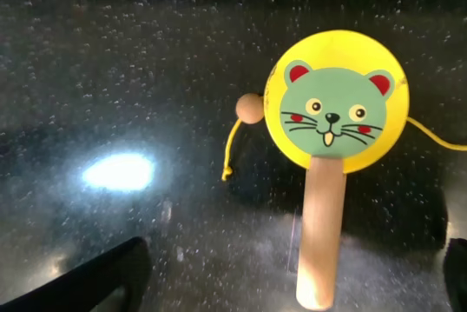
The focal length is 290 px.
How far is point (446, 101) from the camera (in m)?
0.10
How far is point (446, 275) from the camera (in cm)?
9.2
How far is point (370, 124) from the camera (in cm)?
9.0
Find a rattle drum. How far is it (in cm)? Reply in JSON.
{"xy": [333, 102], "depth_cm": 9.2}
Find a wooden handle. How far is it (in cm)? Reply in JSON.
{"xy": [319, 234], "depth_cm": 9.8}
